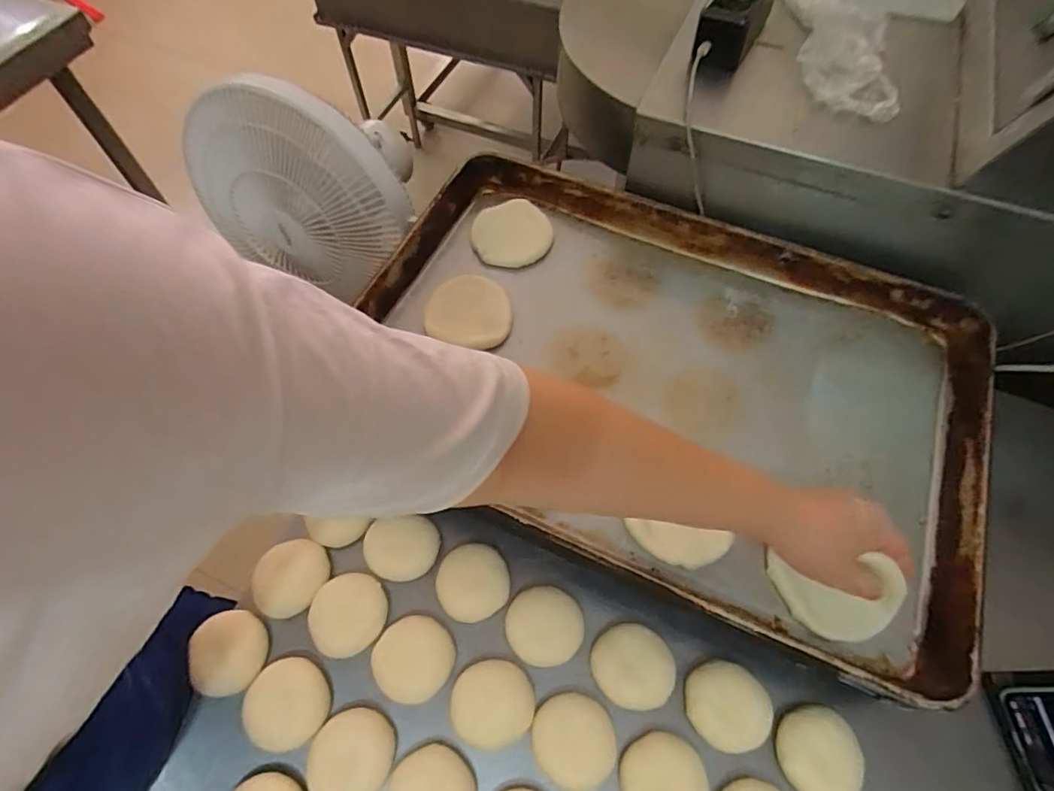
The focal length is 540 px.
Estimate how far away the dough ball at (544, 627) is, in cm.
47.6
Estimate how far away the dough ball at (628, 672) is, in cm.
45.9
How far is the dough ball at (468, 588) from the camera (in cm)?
48.9
